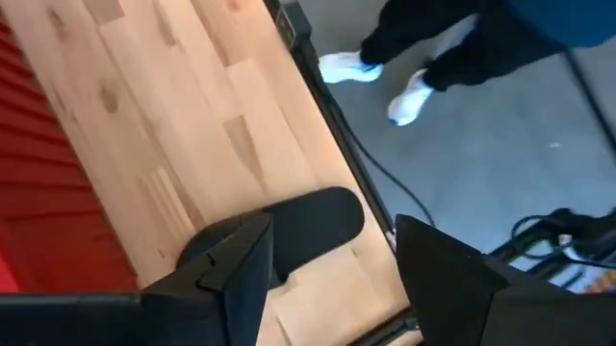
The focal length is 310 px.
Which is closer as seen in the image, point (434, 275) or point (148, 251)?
point (434, 275)

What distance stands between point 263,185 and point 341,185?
11.2 cm

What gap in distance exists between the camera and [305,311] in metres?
0.428

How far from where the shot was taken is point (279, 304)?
0.423m

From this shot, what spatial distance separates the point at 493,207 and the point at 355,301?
1.165 metres

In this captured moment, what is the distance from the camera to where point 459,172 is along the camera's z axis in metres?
1.332

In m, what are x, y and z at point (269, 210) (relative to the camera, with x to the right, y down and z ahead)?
(-0.054, 0.045, 0.416)

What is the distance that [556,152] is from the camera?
1.429m

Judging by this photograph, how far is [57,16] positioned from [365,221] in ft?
1.639

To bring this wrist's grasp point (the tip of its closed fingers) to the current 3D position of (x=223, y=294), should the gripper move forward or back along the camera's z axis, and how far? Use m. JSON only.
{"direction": "back", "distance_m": 0.052}

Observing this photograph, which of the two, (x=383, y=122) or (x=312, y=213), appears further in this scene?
(x=383, y=122)

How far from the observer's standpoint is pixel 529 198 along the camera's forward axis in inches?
54.39

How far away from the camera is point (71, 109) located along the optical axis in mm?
399

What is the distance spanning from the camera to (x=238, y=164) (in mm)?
432

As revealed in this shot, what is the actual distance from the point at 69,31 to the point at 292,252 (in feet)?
1.359

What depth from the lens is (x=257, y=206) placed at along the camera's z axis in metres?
0.431

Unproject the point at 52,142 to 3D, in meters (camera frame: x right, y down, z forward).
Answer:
(-0.297, -0.038, 0.355)

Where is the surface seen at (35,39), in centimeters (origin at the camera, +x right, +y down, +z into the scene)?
(-35.5, -17.6, 39.9)

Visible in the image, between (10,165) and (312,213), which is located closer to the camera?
(10,165)

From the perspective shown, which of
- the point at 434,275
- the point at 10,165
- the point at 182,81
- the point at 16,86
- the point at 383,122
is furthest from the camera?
the point at 383,122

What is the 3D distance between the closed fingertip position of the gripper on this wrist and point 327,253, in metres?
0.344

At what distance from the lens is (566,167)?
1430mm

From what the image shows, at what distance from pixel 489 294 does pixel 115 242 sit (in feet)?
1.413

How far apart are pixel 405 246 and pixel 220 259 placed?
0.178 ft

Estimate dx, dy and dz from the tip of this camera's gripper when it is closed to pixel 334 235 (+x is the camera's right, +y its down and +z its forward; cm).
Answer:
(2.2, 6.1, 31.0)

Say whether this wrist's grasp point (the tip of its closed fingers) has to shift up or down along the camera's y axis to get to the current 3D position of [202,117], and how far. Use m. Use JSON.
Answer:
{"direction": "up", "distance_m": 0.100}

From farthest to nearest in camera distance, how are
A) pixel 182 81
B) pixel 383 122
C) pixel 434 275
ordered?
pixel 383 122, pixel 182 81, pixel 434 275
